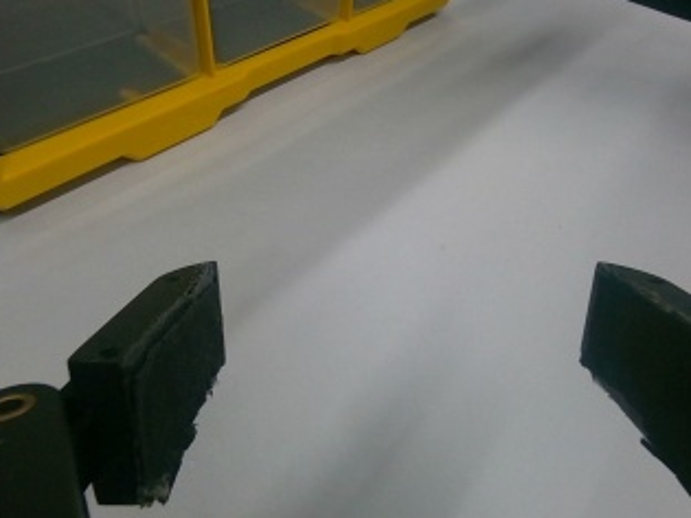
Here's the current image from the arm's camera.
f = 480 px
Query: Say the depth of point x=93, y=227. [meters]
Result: 0.233 m
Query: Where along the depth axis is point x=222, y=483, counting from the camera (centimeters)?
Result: 16.5 cm
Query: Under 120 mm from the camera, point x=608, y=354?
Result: yes
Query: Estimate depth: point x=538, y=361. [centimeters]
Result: 20.6 cm
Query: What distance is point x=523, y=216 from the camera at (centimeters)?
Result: 26.5 cm
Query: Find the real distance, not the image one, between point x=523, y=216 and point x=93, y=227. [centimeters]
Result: 22.4 cm
